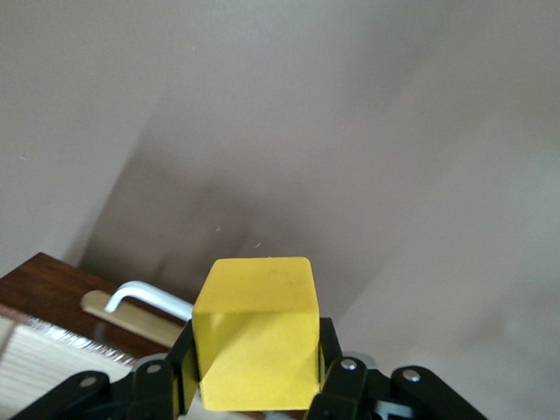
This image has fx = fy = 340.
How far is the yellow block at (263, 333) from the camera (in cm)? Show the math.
True size: about 5.0 cm
Edges: (194, 335), (319, 333)
Size in pixels = sqrt((319 - 194)^2 + (335 - 333)^2) = 125 px
Depth = focal length * true size / size in pixels = 340 * 5.0 / 125 = 13.6 cm
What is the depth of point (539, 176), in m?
0.437
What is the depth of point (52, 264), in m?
0.307
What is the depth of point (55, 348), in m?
0.332
